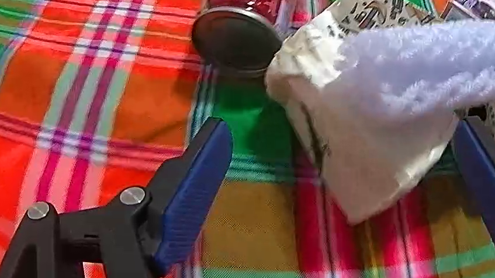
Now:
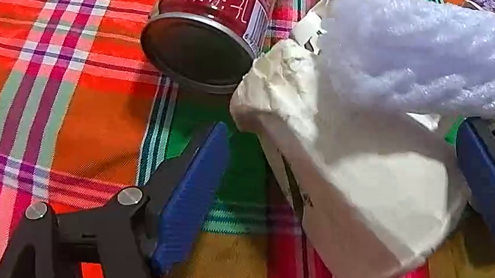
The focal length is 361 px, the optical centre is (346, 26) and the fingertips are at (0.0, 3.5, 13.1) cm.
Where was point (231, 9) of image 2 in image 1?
[264, 5]
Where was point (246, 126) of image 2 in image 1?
[277, 92]
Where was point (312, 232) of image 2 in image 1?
[330, 179]
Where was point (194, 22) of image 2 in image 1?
[236, 15]
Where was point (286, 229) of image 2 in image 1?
[308, 180]
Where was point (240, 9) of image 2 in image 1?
[271, 5]
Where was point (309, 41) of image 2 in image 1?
[325, 25]
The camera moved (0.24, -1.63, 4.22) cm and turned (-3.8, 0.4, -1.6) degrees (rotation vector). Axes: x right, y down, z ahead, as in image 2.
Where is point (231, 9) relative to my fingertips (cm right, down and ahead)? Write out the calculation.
Match in image 1: (264, 5)
Lens distortion: too large to triangulate
Depth by eye ≈ 12.7 cm
Right of the camera ≈ -4.2 cm
Down from the camera ≈ -0.6 cm
From the fingertips = (right, down, depth) - fingertips = (-4.2, -0.6, 12.7) - (0.0, 3.5, 13.1) = (-4.2, -4.1, -0.4) cm
Between the fingers? no
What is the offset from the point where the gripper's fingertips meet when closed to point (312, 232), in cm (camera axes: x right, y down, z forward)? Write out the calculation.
Match in image 1: (330, 179)
Lens distortion: too large to triangulate
Depth by eye ≈ 11.1 cm
Right of the camera ≈ -1.2 cm
Down from the camera ≈ 7.2 cm
From the fingertips = (right, down, depth) - fingertips = (-1.2, 7.2, 11.1) - (0.0, 3.5, 13.1) = (-1.2, 3.7, -2.0) cm
Between the fingers? no
